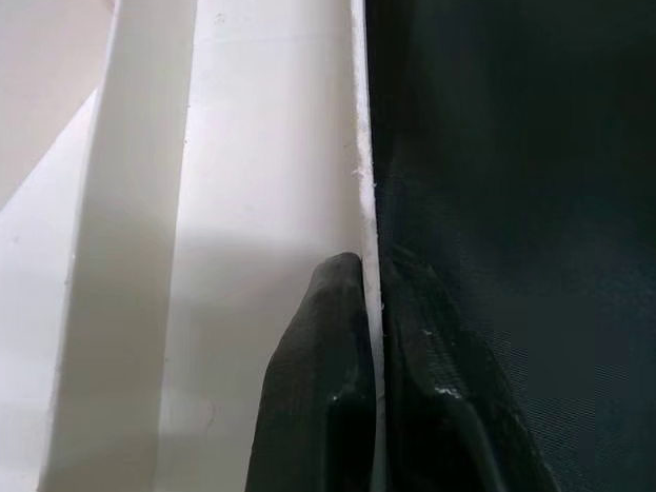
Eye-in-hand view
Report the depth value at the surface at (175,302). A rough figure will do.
14 centimeters
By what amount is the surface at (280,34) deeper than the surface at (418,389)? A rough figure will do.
12 centimeters
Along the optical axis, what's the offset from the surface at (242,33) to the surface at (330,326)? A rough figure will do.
-12 centimeters
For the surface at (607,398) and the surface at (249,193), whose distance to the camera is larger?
the surface at (249,193)
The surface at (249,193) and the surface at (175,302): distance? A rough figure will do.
5 centimeters
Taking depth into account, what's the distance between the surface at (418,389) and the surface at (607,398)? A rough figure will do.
8 centimeters
